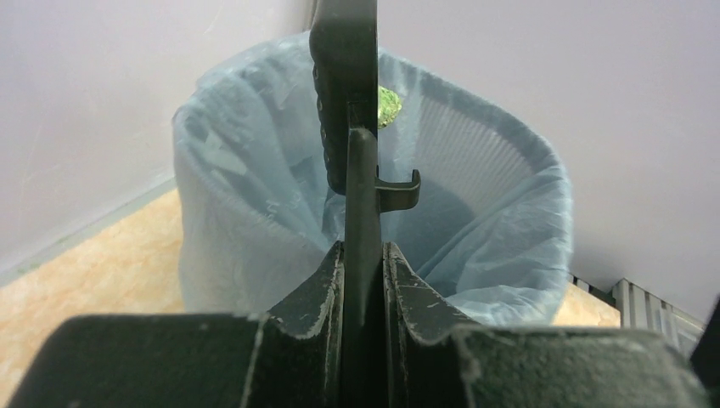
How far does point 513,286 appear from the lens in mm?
214

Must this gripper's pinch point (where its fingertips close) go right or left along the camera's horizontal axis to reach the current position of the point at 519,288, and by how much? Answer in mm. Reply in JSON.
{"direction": "right", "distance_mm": 82}

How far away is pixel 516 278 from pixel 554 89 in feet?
1.485

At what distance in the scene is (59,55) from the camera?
0.357 m

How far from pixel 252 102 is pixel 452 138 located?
0.186m

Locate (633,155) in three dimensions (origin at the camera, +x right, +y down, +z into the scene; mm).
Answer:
(410, -74, 556)

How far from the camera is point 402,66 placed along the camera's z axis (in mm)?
342

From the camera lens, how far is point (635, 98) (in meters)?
0.516

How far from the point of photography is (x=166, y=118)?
51.8cm

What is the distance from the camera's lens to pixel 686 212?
56.3cm

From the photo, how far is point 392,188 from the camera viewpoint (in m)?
0.141

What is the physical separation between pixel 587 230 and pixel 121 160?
2.468 ft

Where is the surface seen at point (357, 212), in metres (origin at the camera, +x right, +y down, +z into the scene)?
(-0.003, 0.003, 0.126)

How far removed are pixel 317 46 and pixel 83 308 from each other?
434mm

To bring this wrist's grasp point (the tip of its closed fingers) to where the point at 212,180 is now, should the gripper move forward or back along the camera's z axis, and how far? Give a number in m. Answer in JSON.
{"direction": "forward", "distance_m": 0.036}

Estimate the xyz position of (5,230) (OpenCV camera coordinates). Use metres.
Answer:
(-0.392, 0.029, 0.395)

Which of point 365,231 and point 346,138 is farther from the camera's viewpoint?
point 346,138

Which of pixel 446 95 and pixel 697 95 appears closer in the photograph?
pixel 446 95

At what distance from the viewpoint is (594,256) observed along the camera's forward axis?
26.48 inches

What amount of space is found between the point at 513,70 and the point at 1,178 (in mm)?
660

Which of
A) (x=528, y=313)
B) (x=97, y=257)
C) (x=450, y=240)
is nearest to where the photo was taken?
(x=528, y=313)

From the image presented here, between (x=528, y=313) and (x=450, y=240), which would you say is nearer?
(x=528, y=313)

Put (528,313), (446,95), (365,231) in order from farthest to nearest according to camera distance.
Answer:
1. (446,95)
2. (528,313)
3. (365,231)

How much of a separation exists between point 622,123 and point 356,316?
1.978 feet

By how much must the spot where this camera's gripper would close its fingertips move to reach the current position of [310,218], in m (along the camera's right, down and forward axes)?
(-0.052, -0.006, 0.192)

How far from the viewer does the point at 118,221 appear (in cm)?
48.8

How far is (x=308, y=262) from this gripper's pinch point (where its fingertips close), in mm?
32
